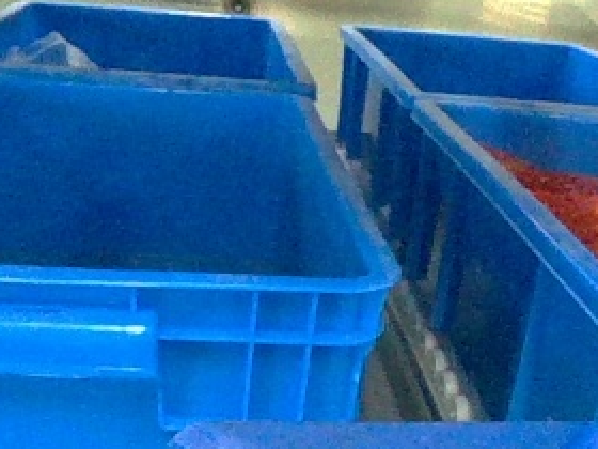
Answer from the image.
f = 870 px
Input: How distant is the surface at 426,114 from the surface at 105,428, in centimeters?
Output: 43.9
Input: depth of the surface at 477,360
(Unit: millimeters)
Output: 609
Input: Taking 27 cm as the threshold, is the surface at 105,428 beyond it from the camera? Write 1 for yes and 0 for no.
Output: 1
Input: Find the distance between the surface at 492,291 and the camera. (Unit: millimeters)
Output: 580
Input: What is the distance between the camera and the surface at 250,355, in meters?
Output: 0.381
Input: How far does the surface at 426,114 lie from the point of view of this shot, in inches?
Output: 29.1
